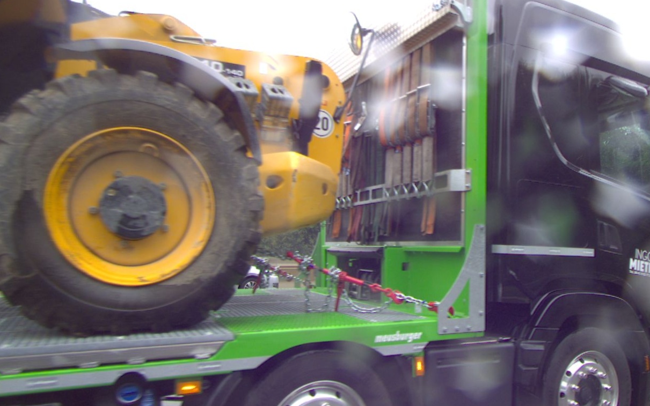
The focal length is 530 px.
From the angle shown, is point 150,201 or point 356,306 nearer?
point 150,201

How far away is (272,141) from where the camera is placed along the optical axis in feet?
11.7

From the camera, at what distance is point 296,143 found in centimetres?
365

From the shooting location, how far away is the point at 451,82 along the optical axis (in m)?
3.06

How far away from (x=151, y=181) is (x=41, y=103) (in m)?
0.51

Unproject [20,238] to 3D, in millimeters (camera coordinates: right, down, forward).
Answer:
(-1308, 153, 2468)

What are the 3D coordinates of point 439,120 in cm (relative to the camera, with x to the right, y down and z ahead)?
(68, -47, 308)

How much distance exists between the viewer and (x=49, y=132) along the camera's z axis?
249cm

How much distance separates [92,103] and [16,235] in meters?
0.64

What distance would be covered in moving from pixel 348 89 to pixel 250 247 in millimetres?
1453

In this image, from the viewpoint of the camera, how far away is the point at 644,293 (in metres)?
3.41

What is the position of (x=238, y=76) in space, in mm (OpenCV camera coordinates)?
(-533, -765, 3485)

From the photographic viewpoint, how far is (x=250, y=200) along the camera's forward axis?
3.12m

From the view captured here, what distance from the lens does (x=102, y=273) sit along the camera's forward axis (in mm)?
2480

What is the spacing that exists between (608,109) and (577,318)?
1.62m

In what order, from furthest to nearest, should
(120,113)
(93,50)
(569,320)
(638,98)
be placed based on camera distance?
(638,98) > (569,320) > (93,50) > (120,113)

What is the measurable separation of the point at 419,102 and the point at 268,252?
126cm

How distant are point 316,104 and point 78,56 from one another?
1.89m

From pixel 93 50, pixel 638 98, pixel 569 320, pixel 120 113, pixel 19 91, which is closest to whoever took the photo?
pixel 19 91

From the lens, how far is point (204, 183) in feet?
8.96

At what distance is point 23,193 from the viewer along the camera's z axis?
2.49 meters

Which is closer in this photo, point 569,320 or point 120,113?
point 120,113
